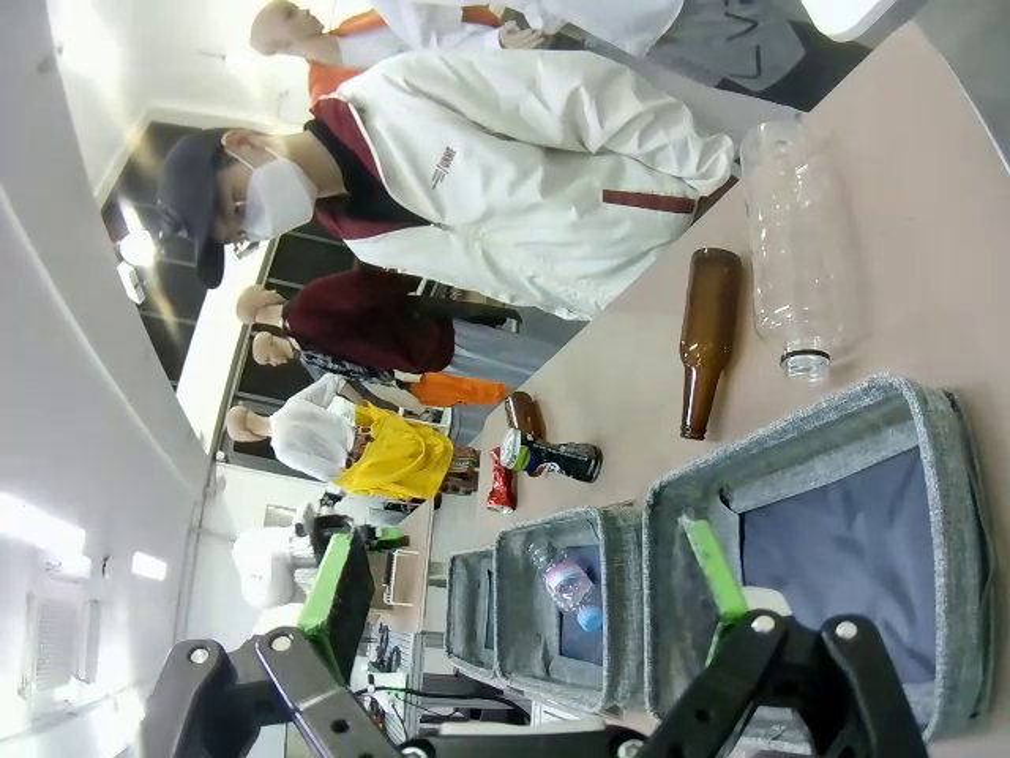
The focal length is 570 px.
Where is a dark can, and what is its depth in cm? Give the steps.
Pixel: (527, 454)
Edges: (501, 447), (600, 467)
Apparent span = sqrt((600 - 501)^2 + (467 - 447)^2) = 101 px
True span: about 13.9 cm
Depth = focal length * true span / apparent span = 570 * 13.9 / 101 = 78.4 cm
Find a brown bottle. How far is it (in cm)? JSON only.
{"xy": [714, 280], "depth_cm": 54.6}
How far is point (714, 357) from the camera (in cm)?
54.4
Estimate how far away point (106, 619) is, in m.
2.77
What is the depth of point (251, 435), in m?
2.48
